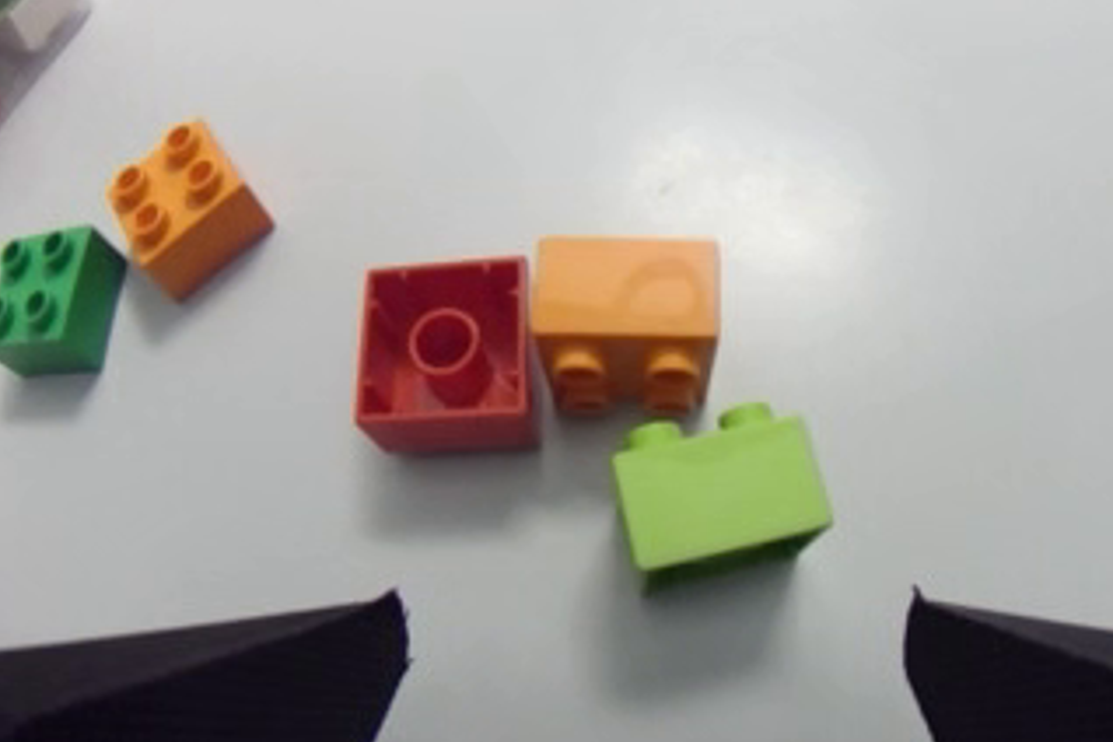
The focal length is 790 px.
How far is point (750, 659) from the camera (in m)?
0.144
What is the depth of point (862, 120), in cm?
18.5
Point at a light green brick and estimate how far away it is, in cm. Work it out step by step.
Position in the image: (729, 498)
Endpoints: (616, 508), (818, 465)
Apparent size = sqrt((818 - 616)^2 + (508 - 465)^2) = 207 px
Actual size: about 3.3 cm
Depth = focal length * actual size / apparent size = 790 * 3.3 / 207 = 12.6 cm
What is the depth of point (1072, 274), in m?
0.172
